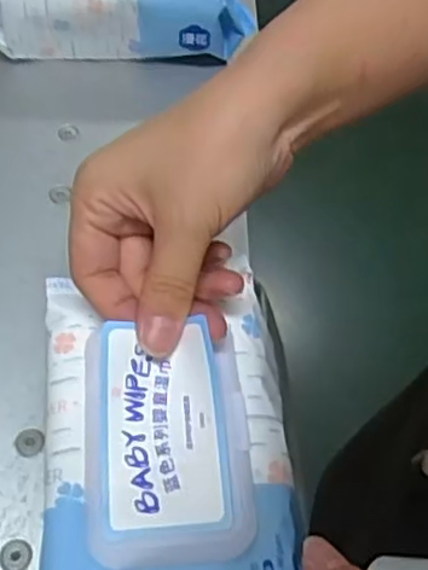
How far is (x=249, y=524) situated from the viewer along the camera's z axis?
0.901 ft

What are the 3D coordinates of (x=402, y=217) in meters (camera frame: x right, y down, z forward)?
(0.407, -0.148, 1.592)

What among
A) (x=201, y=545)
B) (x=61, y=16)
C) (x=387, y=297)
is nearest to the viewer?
(x=201, y=545)

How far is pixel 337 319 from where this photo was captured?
1.616 m

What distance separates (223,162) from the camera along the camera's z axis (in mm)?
282

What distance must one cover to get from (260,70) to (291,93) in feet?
0.051

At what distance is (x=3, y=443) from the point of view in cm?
35.5

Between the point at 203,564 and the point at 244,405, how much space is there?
6.1 cm

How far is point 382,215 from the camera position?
1576 mm

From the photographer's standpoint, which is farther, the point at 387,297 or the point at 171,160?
the point at 387,297

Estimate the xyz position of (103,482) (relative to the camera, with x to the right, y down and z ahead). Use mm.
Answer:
(-41, 72, 280)

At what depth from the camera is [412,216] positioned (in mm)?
1593

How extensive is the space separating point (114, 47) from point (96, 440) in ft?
0.959

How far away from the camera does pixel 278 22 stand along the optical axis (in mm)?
306

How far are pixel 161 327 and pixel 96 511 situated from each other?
0.071 meters

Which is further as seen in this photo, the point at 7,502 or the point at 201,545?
the point at 7,502

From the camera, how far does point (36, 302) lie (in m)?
0.397

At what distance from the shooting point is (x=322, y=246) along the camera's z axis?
5.148ft

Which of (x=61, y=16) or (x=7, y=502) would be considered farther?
(x=61, y=16)

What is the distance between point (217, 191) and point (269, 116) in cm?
3.7

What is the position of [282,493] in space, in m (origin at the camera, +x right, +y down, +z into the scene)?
(0.026, 0.078, 0.289)

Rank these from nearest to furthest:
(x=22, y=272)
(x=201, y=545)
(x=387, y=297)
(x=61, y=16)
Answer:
(x=201, y=545), (x=22, y=272), (x=61, y=16), (x=387, y=297)

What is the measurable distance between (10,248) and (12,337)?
0.057 metres
